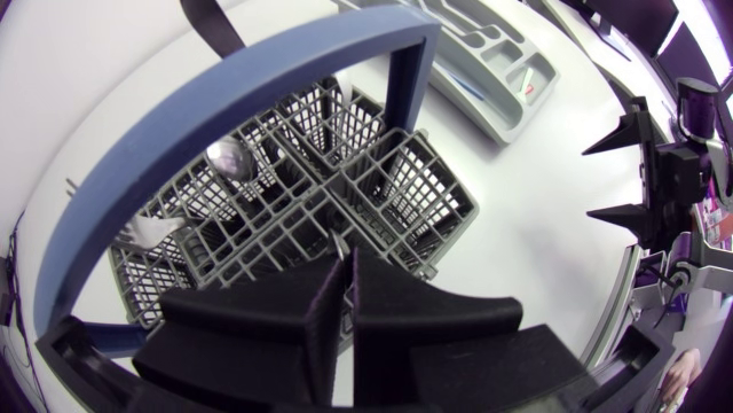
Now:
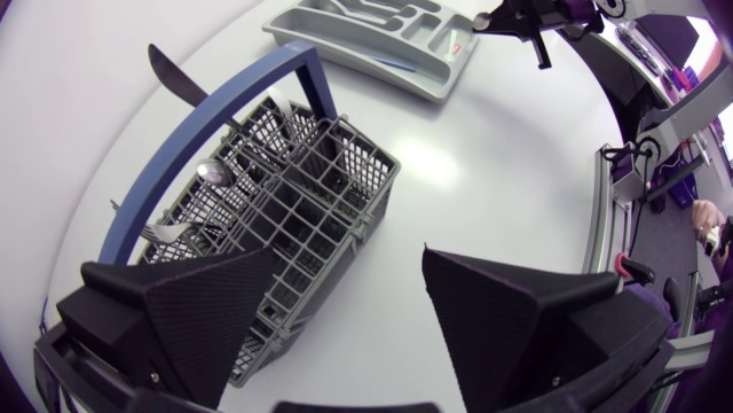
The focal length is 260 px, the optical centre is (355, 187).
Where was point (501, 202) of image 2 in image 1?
[530, 275]
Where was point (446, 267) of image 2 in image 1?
on the gripper
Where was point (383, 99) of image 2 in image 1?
[443, 120]
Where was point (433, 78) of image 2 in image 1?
[500, 115]
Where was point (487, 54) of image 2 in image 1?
[555, 106]
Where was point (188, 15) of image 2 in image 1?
out of view
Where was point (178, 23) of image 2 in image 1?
out of view
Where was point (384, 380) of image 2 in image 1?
out of view
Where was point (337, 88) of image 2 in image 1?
hidden
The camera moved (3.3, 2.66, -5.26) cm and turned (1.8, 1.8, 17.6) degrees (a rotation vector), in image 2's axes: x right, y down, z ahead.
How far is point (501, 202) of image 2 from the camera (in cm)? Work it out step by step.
Match in image 1: (530, 275)
Lens distortion: too large to triangulate
Depth ≈ 30.6 cm
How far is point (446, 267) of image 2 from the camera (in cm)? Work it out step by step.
Match in image 1: it moves with the camera, so can't triangulate
Depth ≈ 8.2 cm
